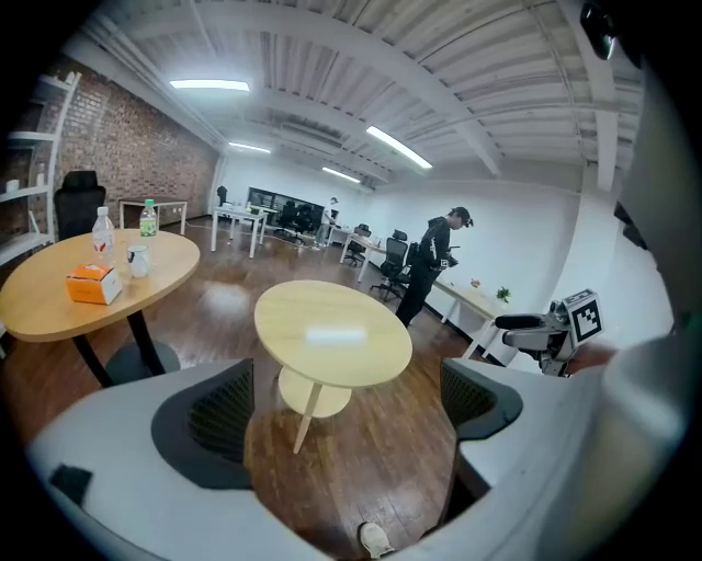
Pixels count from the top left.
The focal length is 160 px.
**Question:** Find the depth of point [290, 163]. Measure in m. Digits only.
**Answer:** 4.78

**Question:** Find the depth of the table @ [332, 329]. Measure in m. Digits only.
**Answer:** 0.54

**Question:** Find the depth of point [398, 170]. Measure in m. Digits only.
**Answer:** 4.24

